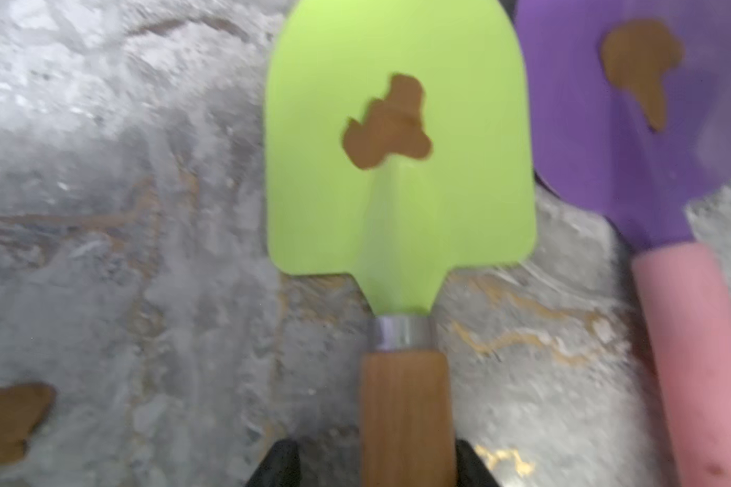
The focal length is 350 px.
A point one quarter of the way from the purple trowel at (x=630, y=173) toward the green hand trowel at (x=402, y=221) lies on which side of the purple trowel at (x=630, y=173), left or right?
left
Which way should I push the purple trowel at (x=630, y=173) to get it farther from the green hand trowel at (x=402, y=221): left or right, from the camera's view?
right
